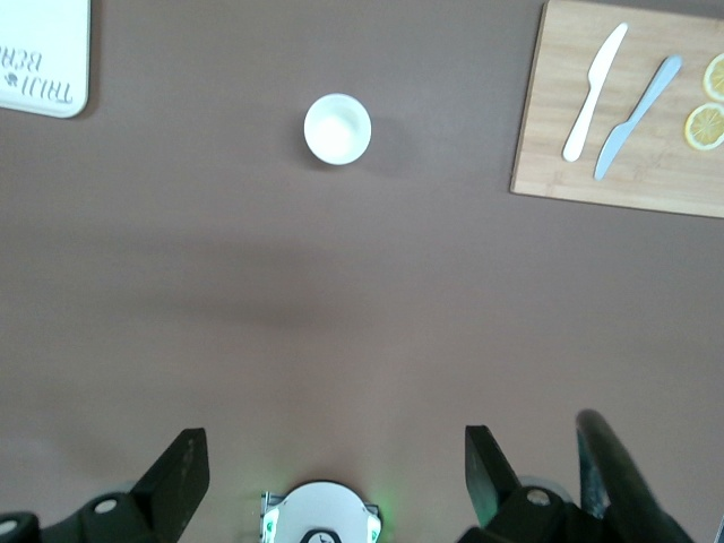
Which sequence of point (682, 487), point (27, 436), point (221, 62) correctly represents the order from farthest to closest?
1. point (682, 487)
2. point (27, 436)
3. point (221, 62)

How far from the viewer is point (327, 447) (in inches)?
26.77

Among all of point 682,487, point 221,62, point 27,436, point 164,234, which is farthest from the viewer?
point 682,487

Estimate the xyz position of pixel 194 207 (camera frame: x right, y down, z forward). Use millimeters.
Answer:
(-232, -90, 594)

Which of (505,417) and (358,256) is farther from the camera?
(505,417)

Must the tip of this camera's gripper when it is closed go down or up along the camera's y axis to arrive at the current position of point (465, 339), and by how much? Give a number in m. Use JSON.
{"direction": "down", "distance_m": 0.038}

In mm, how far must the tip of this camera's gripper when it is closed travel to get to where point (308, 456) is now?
572

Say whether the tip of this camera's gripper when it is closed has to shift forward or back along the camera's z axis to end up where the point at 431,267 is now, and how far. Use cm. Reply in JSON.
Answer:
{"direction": "forward", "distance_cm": 45.6}

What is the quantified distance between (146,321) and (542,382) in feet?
1.949

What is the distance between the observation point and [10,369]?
640 mm

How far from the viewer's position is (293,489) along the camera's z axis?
27.43 inches

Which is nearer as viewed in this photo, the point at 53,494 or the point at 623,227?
the point at 623,227

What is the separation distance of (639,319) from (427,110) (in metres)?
0.437

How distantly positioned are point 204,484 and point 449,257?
0.512m

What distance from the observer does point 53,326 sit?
62.7 cm

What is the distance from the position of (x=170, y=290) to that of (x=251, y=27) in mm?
366

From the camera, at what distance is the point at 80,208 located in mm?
591

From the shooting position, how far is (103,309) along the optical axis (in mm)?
623

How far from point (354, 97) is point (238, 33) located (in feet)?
0.543

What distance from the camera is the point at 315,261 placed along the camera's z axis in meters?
0.614

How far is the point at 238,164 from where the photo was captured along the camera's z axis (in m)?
0.583

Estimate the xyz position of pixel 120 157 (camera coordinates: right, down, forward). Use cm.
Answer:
(-32.5, -15.4, 57.7)

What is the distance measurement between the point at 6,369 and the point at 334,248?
0.518m

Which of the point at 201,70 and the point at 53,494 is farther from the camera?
the point at 53,494

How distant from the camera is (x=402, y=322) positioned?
2.089ft

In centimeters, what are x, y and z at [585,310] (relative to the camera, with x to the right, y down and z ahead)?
(32.4, 5.4, 63.8)

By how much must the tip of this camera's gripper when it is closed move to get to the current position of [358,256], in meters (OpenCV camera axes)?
(0.002, -0.084, 0.450)
